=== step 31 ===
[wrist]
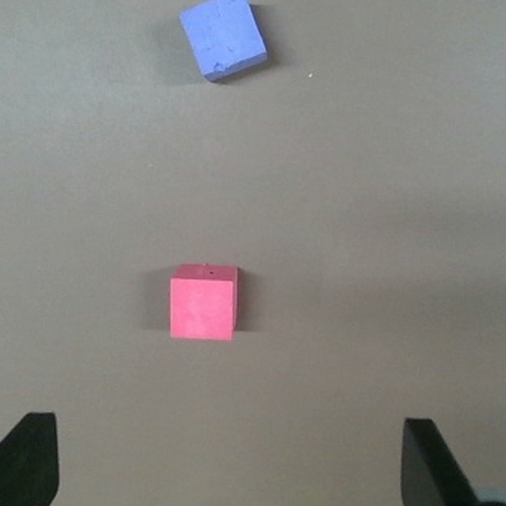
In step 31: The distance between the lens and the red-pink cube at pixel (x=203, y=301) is 0.555m.
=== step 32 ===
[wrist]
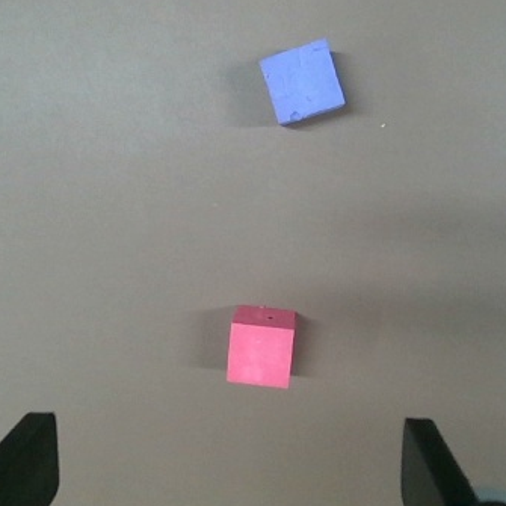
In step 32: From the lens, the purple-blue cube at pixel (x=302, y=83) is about 0.512m away.
